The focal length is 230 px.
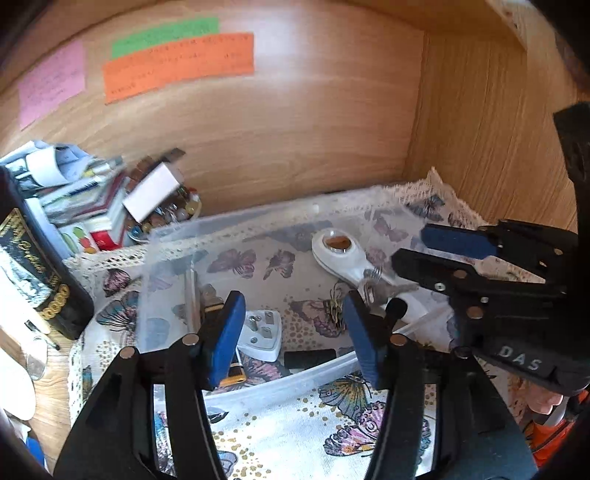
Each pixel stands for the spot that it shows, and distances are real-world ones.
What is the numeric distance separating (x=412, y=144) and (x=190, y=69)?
0.416 m

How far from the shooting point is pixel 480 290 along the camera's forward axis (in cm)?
7.2

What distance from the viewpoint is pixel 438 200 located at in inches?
13.82

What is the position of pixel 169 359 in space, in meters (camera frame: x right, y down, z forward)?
(-0.045, 0.043, 0.063)

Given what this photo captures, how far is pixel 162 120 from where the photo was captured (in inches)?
9.03

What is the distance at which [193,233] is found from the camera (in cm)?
23.9

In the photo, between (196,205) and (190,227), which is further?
(196,205)

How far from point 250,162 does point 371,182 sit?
0.246m

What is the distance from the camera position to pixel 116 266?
0.664 feet

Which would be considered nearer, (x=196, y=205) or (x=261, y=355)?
(x=261, y=355)

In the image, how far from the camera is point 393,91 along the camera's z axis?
31.2cm

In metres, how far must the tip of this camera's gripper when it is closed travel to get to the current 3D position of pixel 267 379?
0.086

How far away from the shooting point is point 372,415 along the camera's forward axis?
130 millimetres

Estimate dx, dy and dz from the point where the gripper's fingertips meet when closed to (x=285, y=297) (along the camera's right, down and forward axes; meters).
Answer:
(-0.009, 0.024, 0.088)

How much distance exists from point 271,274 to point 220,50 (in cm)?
28.6

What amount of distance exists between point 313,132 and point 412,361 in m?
0.335

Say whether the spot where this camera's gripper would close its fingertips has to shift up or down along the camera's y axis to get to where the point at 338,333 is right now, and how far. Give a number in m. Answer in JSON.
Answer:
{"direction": "down", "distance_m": 0.052}

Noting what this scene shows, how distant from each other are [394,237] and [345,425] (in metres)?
0.242

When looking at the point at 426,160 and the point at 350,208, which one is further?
the point at 426,160

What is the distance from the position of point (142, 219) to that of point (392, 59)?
1.473ft

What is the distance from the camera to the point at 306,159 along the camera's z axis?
1.151 feet

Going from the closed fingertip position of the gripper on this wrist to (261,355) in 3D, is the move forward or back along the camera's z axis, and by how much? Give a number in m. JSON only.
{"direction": "forward", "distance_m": 0.026}

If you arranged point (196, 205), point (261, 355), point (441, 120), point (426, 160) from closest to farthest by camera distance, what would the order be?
point (261, 355) → point (196, 205) → point (441, 120) → point (426, 160)

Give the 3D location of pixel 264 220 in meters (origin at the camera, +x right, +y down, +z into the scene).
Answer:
(-0.039, -0.023, 0.294)

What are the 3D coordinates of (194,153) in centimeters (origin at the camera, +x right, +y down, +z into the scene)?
(-14.1, -11.8, 27.8)

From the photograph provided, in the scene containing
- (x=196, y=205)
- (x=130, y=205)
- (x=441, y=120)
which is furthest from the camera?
(x=441, y=120)

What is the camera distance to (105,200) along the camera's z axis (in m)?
0.173
